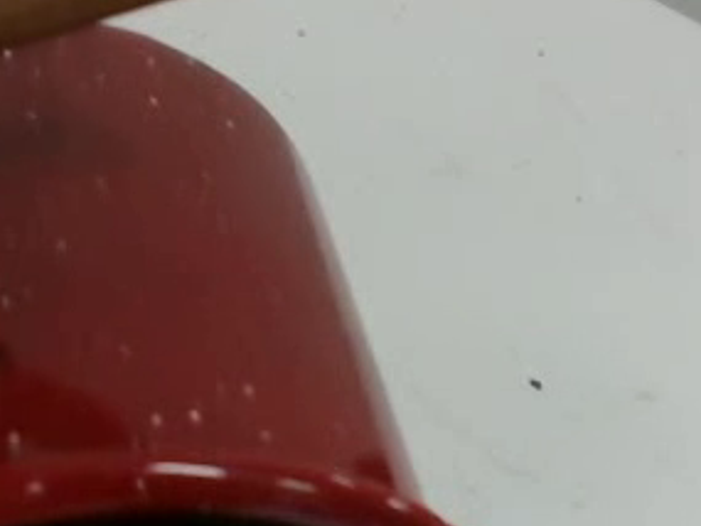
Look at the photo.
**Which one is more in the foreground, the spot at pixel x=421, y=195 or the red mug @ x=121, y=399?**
The red mug @ x=121, y=399, it seems.

